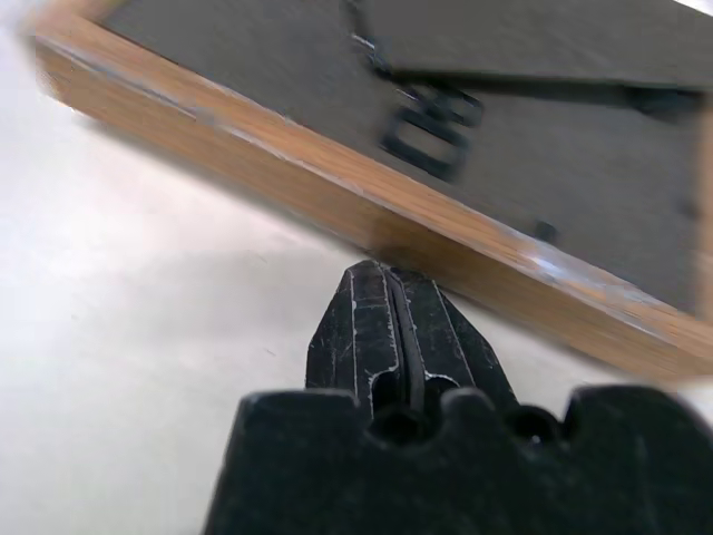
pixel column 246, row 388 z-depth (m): 0.097
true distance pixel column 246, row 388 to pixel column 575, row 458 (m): 0.067
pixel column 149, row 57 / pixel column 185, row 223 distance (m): 0.038
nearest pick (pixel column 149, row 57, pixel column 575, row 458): pixel column 575, row 458
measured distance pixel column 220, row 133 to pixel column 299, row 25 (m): 0.038
